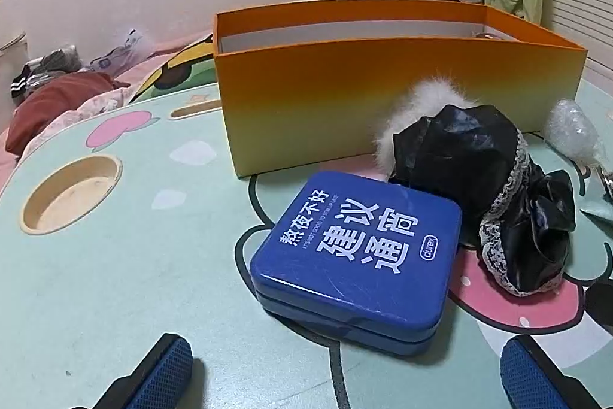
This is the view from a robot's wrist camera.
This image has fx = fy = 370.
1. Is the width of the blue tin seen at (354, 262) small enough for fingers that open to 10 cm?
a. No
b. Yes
b
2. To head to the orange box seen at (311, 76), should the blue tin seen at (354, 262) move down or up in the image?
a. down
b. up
b
